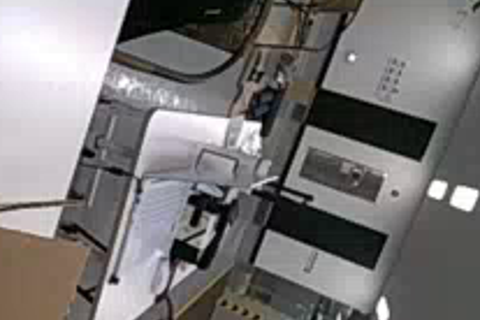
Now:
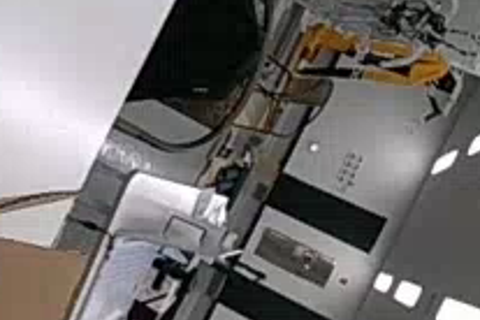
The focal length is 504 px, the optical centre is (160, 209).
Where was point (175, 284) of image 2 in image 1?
[212, 218]
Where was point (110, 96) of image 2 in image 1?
[100, 33]
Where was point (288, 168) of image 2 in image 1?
[326, 83]
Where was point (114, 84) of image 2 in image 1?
[109, 20]
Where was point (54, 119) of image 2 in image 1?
[41, 67]
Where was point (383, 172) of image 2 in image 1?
[430, 74]
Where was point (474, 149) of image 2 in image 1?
out of view
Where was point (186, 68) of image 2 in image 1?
out of view
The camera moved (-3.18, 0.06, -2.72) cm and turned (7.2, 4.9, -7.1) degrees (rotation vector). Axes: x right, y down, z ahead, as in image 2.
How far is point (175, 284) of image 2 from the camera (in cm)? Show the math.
In image 1: (212, 218)
Lens distortion: small
Without the rotation = (212, 218) rotated by (-7.2, -4.9, 7.1) degrees = (164, 285)
Shift in x = 164 - 175 = -11 px
Pixels from centre = 164 - 160 = 4 px
Depth = (focal length * move right - pixels from centre * move ahead) / shift = (504 * (-3.18) - 4 * (-2.72)) / (-11) = (-1602.72 - (-10.88)) / (-11) = -1591.84 / (-11) = 144.7 cm
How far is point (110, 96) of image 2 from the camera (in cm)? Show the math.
In image 1: (100, 33)
Lens distortion: small
Without the rotation = (100, 33) rotated by (-7.2, -4.9, 7.1) degrees = (77, 91)
Shift in x = 77 - 110 = -33 px
Pixels from centre = 77 - 160 = -83 px
Depth = (focal length * move right - pixels from centre * move ahead) / shift = (504 * (-3.18) - (-83) * (-2.72)) / (-33) = (-1602.72 - 225.76) / (-33) = -1828.48 / (-33) = 55.4 cm
